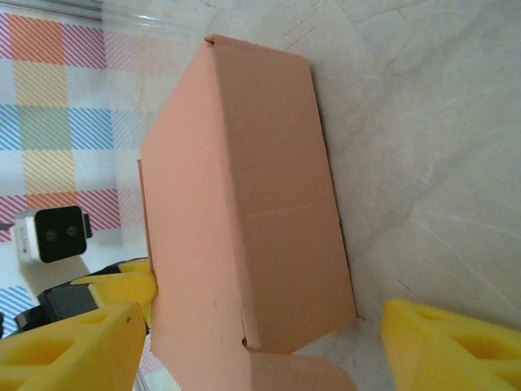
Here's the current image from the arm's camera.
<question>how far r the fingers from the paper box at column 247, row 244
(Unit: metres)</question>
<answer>0.022 m away.</answer>
